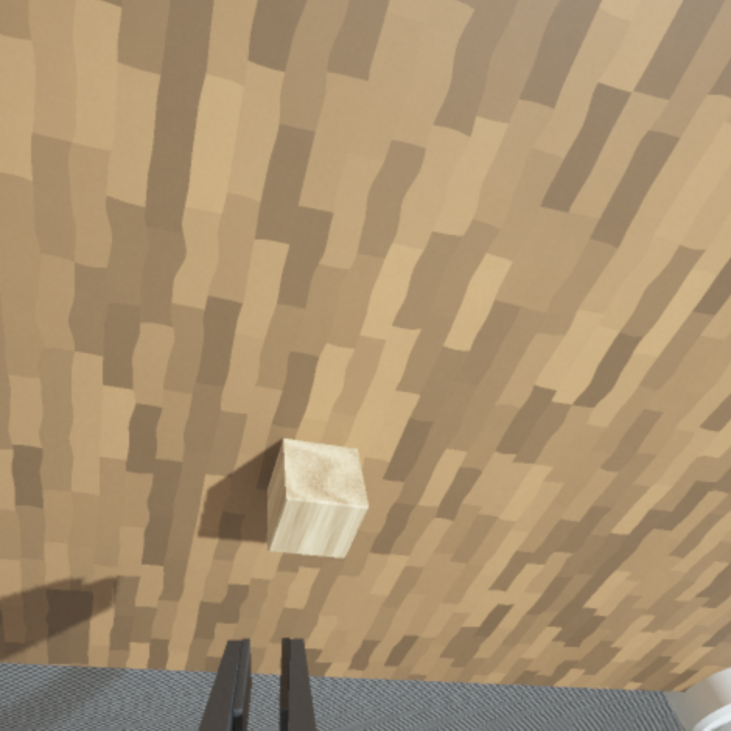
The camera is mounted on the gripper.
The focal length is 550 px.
To face the cube head-on, the hand should translate 0.015 m to the right and 0.033 m up.
I need to move sideways to line up with the surface at x=394, y=352, and the move is 0.042 m to the right.
The lateral offset of the surface at x=332, y=501 from the gripper fingertips is 0.021 m to the right.
In gripper coordinates, the offset from the fingertips to the surface at x=140, y=467 is 0.050 m to the left, 0.033 m up and 0.060 m forward.
